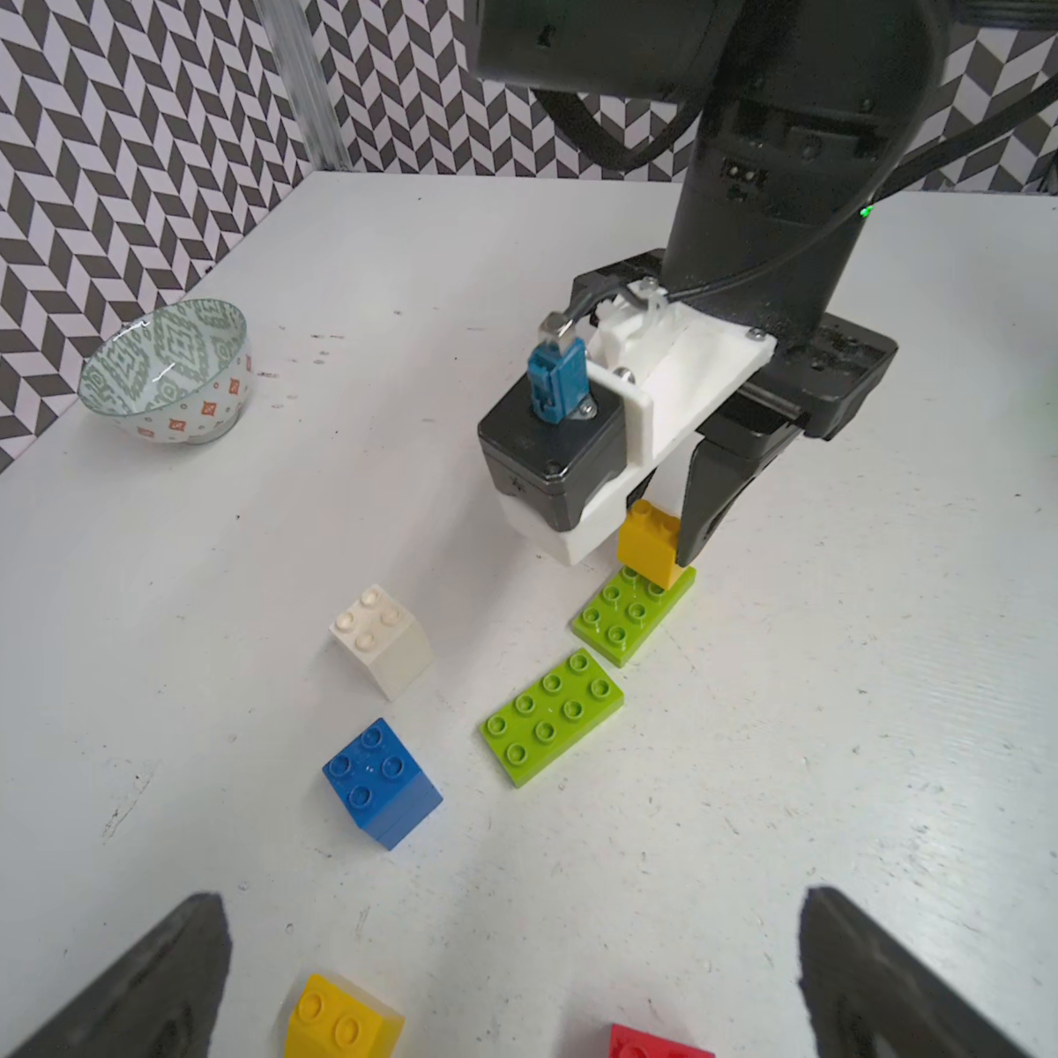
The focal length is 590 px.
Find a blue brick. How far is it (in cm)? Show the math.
Position in the image: (386, 791)
Endpoints: (349, 744), (412, 828)
Apparent size = √((412 - 349)² + (828 - 744)²) = 105 px
Actual size ≈ 4.3 cm
Distance from the camera = focal length × actual size / apparent size = 590 × 4.3 / 105 = 24.2 cm
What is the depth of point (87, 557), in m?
0.378
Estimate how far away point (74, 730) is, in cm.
31.2
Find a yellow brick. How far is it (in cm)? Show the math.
Position in the image: (656, 567)
Endpoints: (638, 572), (670, 515)
Apparent size = √((670 - 638)² + (572 - 515)²) = 65 px
Actual size ≈ 3.0 cm
Distance from the camera = focal length × actual size / apparent size = 590 × 3.0 / 65 = 27.2 cm
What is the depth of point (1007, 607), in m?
0.273
